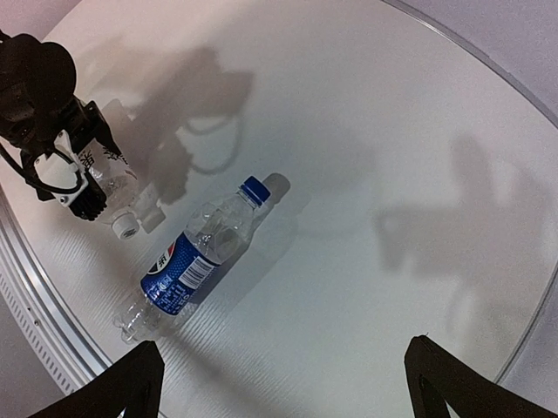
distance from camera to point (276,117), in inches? around 14.6 in
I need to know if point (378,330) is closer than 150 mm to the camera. nope
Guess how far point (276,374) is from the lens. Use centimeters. around 30.7 cm
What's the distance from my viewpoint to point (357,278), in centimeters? around 32.2 cm
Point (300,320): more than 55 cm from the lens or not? nope
